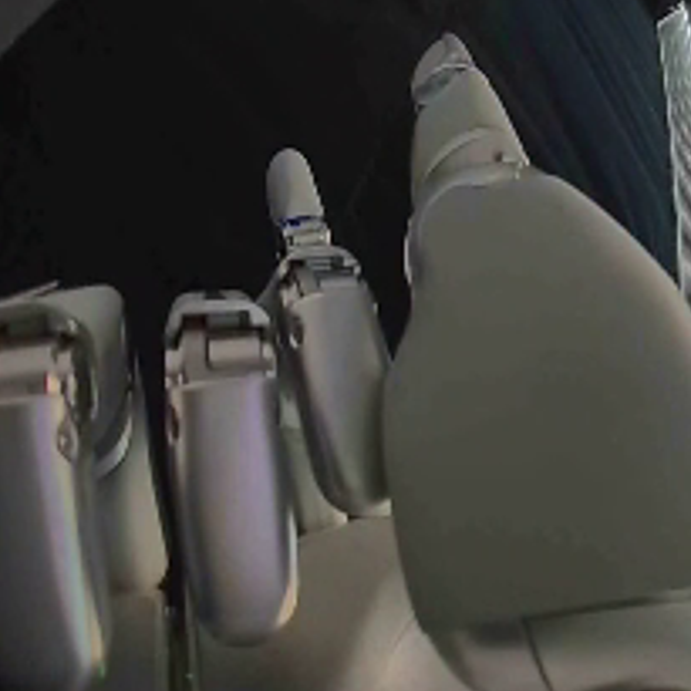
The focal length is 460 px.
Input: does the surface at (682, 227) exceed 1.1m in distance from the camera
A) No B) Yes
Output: B) Yes
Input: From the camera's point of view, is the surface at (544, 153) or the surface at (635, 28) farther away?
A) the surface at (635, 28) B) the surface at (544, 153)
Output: A) the surface at (635, 28)
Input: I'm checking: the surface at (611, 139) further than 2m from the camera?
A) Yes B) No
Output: B) No
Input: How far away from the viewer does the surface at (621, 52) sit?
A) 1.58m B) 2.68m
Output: A) 1.58m
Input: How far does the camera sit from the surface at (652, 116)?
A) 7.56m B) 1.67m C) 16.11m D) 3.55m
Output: B) 1.67m
